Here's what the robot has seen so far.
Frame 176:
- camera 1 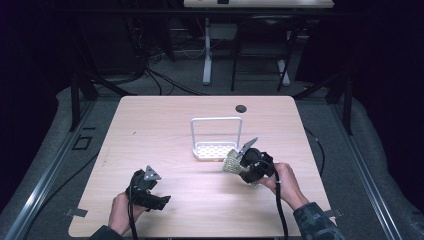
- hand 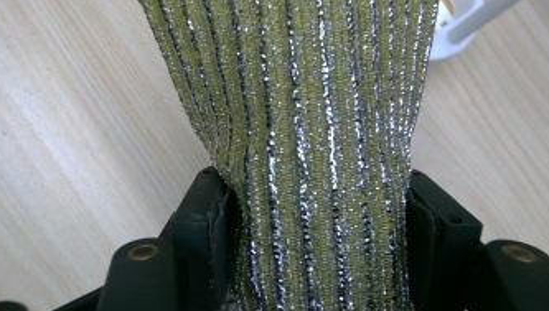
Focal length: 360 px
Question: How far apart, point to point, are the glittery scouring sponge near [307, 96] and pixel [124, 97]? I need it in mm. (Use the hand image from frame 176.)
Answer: approximately 125 millimeters

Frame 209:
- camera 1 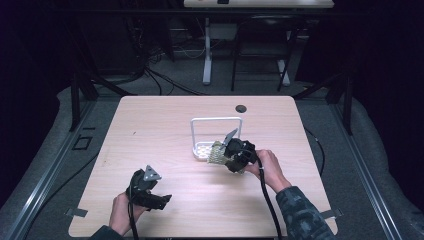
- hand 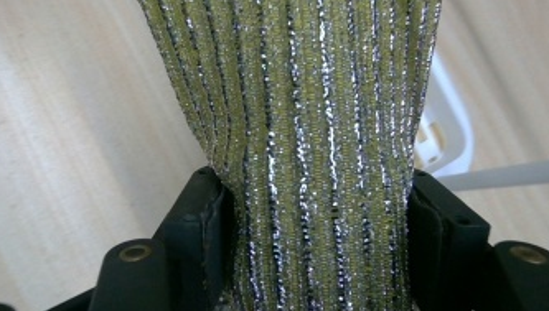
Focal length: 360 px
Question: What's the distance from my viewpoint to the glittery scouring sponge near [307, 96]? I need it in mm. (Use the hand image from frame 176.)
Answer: approximately 73 millimeters

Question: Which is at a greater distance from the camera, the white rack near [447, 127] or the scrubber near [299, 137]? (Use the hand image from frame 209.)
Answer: the white rack

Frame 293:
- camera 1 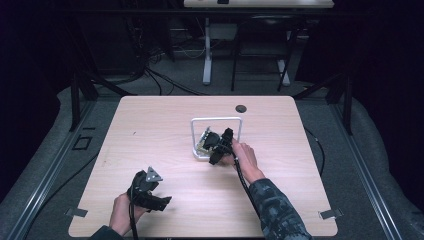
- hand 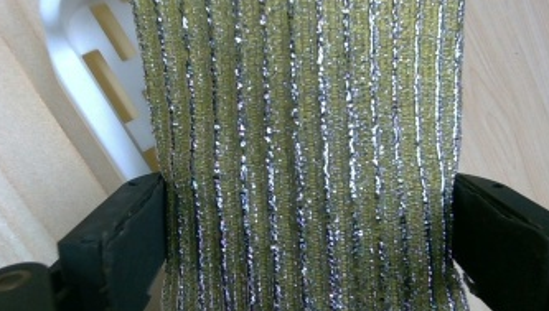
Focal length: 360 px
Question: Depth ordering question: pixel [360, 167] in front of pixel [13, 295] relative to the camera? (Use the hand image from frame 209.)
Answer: yes

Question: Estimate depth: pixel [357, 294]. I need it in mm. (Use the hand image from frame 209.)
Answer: approximately 75 millimeters

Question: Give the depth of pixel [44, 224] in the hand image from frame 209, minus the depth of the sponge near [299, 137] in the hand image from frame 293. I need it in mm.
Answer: 76 millimeters

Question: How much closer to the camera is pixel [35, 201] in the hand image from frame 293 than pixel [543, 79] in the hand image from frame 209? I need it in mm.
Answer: 114 millimeters

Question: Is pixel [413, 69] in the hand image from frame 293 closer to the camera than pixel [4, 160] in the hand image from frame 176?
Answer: yes

